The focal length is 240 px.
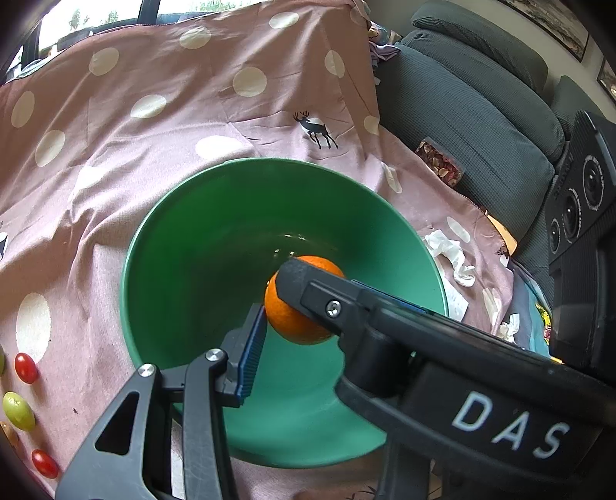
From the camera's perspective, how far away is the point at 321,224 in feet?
0.719

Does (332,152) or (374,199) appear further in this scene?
(332,152)

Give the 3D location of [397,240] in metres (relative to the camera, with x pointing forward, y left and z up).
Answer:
(0.188, -0.073, 0.009)

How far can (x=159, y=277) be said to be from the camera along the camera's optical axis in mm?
128

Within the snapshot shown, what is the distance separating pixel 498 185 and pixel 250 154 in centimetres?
55.7

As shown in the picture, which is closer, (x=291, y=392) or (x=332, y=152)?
(x=291, y=392)

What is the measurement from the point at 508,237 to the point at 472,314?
0.296 m

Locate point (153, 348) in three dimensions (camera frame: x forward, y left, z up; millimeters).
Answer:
(95, 80, -50)

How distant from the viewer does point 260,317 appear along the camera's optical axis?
10.3cm

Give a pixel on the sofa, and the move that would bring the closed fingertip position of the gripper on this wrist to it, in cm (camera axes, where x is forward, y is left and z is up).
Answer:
(481, 111), offset (30.6, -47.8, 42.3)

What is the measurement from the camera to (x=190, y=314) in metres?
0.154

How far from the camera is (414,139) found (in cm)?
48.2

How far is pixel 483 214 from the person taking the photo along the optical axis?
1.411 ft

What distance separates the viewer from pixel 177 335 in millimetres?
132

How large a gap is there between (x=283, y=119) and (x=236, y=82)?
0.124 meters

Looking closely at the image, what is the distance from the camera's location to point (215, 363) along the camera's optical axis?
0.232 ft

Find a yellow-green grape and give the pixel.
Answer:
(19, 410)

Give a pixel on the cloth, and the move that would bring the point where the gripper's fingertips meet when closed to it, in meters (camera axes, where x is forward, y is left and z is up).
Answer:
[154, 126], offset (0.148, 0.246, 0.234)

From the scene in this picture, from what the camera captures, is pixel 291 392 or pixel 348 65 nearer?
pixel 291 392

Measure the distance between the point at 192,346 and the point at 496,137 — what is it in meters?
0.735
